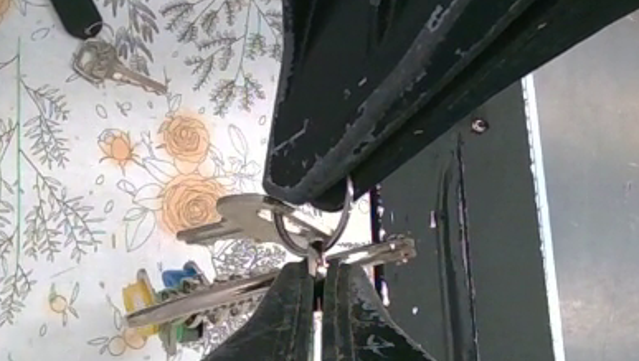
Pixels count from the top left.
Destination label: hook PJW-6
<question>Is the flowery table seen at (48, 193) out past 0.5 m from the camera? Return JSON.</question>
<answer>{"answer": false}</answer>
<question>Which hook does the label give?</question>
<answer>The label gives hook PJW-6.</answer>
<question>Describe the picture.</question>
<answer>A dark gripper holds a bunch of keys by a metal ring above a white surface printed with orange flowers, with another key lying at the top left.</answer>
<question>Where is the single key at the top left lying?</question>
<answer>It is lying on the white surface with the flower pattern.</answer>
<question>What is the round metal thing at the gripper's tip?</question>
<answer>A key ring.</answer>
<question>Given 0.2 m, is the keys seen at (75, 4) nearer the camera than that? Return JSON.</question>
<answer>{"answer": false}</answer>
